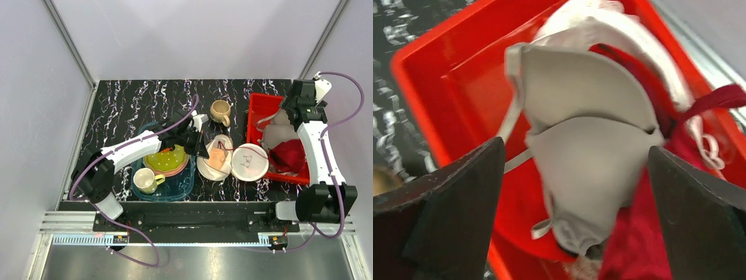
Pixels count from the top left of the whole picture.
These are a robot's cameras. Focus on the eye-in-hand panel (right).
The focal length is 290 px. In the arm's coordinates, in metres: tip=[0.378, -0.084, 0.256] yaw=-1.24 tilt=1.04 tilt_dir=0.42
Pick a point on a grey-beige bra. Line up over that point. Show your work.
Grey-beige bra: at (589, 134)
Going straight down, the gripper lands at: (596, 157)
Error right in the image: about -0.005 m
Error up in the image: about 0.022 m
Image right, in the arm's axes = (cos(yaw), sin(yaw)) = (cos(-1.24), sin(-1.24)) = (0.325, -0.946)
Image up, in the arm's axes = (-sin(yaw), cos(yaw)) = (0.946, 0.325)
Move = error right * image right + error up * image up = -0.005 * (0.325, -0.946) + 0.022 * (0.946, 0.325) = (0.019, 0.012) m
Target = tip + move = (0.378, -0.084) + (0.019, 0.012) = (0.397, -0.072) m
Length of the move = sqrt(0.019^2 + 0.012^2) = 0.022 m
Lined up already (within 0.02 m)? 0.022 >= 0.02, so no
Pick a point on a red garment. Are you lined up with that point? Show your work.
Red garment: at (640, 253)
Going straight down, the gripper lands at: (596, 157)
Error right in the image: about 0.038 m
Error up in the image: about -0.086 m
Image right, in the arm's axes = (cos(yaw), sin(yaw)) = (cos(-1.24), sin(-1.24)) = (0.325, -0.946)
Image up, in the arm's axes = (-sin(yaw), cos(yaw)) = (0.946, 0.325)
Move = error right * image right + error up * image up = 0.038 * (0.325, -0.946) + (-0.086) * (0.946, 0.325) = (-0.069, -0.064) m
Target = tip + move = (0.378, -0.084) + (-0.069, -0.064) = (0.309, -0.148) m
Length of the move = sqrt((-0.069)^2 + (-0.064)^2) = 0.094 m
Lined up (within 0.02 m)? 0.094 >= 0.02, so no
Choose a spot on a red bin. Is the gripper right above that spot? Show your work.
Red bin: at (431, 82)
Going straight down, the gripper lands at: (596, 157)
Error right in the image: about -0.218 m
Error up in the image: about 0.101 m
Image right, in the arm's axes = (cos(yaw), sin(yaw)) = (cos(-1.24), sin(-1.24)) = (0.325, -0.946)
Image up, in the arm's axes = (-sin(yaw), cos(yaw)) = (0.946, 0.325)
Move = error right * image right + error up * image up = -0.218 * (0.325, -0.946) + 0.101 * (0.946, 0.325) = (0.025, 0.239) m
Target = tip + move = (0.378, -0.084) + (0.025, 0.239) = (0.403, 0.155) m
Length of the move = sqrt(0.025^2 + 0.239^2) = 0.240 m
Lined up (within 0.02 m)? 0.240 >= 0.02, so no
